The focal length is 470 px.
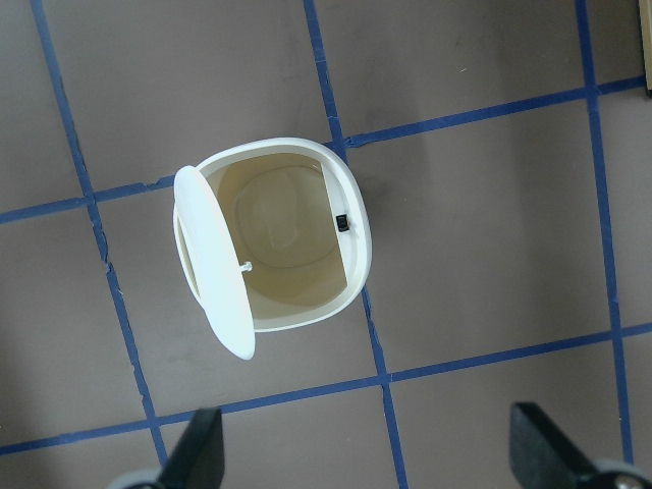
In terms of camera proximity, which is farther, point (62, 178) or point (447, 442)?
point (447, 442)

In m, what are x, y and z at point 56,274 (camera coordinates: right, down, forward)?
(-0.269, 0.033, 0.459)

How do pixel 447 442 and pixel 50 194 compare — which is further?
pixel 447 442

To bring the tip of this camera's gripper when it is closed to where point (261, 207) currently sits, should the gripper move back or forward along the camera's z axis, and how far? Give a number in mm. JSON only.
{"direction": "forward", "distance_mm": 285}

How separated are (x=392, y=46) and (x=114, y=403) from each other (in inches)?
17.57

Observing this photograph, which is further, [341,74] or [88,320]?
[88,320]

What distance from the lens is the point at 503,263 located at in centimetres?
45.7

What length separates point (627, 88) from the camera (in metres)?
0.43

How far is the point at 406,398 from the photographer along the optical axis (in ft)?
1.58

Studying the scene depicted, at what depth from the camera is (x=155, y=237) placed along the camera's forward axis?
0.45 metres

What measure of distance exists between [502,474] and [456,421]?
0.08 metres

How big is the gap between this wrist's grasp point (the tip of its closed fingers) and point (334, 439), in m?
0.36

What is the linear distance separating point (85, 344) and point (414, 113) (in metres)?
0.40

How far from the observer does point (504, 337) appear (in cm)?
47.0

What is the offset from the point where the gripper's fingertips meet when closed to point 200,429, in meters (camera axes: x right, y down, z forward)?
(-0.047, -0.008, -0.030)

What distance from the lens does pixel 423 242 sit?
17.88 inches

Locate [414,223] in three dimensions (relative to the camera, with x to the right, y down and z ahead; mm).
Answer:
(78, -17, 451)

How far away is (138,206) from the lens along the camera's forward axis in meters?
0.45

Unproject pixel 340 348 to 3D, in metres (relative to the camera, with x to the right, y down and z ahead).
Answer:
(0.009, 0.108, 0.473)

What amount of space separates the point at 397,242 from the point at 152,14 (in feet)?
1.00

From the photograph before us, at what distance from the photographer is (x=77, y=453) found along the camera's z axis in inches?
19.48

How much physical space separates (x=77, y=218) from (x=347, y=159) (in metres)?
0.26

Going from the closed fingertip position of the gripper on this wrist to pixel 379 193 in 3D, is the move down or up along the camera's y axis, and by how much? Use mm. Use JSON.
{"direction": "up", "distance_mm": 106}

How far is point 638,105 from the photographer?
0.43m

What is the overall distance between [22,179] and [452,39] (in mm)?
419
